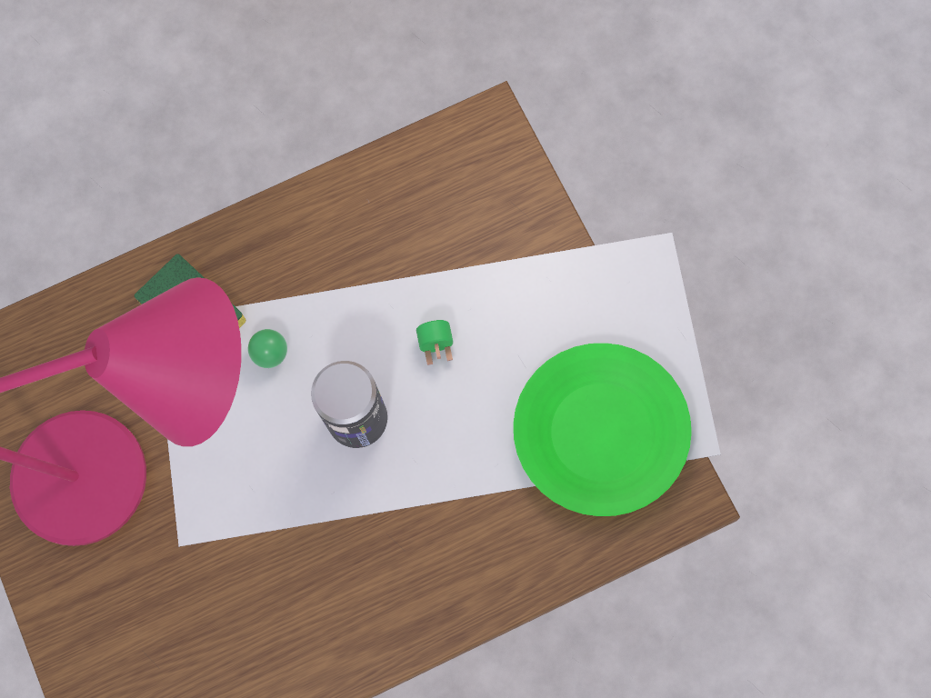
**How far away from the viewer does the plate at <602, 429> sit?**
5 feet

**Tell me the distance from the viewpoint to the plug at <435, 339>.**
5 feet

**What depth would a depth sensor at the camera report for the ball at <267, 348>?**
5 feet

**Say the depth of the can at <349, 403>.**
5 feet

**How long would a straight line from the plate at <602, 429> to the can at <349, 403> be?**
1 foot

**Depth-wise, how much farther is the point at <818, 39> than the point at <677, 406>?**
3 feet

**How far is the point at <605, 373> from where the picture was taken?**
5 feet

